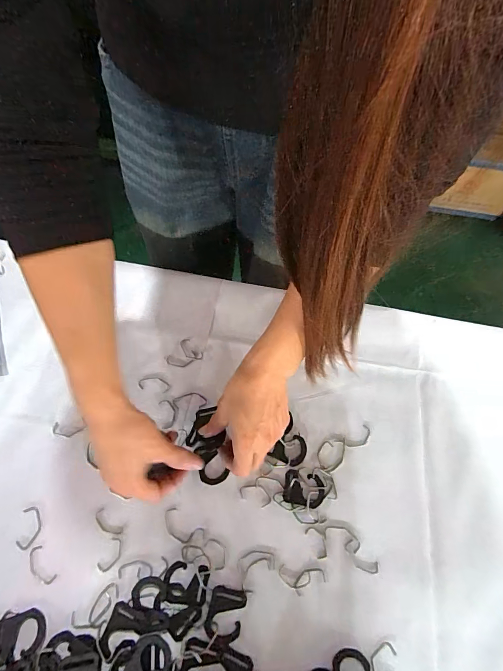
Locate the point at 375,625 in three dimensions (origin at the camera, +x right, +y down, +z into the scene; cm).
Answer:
(12.0, 27.8, 33.6)

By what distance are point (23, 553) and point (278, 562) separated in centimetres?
25.7

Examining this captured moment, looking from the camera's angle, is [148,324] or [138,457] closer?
[138,457]

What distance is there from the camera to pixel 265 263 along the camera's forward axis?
529mm

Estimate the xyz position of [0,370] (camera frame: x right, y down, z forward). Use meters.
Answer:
(-0.308, 0.042, 0.428)

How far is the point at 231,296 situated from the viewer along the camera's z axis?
1.539 ft

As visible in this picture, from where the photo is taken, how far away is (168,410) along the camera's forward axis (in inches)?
16.21

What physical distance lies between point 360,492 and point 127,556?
0.252 metres

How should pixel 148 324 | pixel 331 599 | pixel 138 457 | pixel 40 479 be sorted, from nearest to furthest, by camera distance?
pixel 138 457 < pixel 331 599 < pixel 40 479 < pixel 148 324

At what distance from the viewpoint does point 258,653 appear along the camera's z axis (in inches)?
12.75

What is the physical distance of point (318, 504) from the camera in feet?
1.224

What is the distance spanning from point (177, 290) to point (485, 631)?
497 millimetres

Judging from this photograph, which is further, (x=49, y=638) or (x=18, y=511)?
(x=18, y=511)

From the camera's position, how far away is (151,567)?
35.0cm

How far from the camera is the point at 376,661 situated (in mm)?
324

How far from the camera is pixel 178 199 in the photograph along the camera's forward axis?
456 millimetres

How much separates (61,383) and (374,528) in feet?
1.278

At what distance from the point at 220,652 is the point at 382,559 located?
17.9cm

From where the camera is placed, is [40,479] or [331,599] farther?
[40,479]

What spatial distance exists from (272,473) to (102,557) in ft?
0.627

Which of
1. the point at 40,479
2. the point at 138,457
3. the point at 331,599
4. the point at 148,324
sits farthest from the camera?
the point at 148,324

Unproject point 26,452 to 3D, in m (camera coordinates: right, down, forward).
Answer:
(-0.251, 0.131, 0.390)

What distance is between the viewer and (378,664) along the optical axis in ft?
1.059
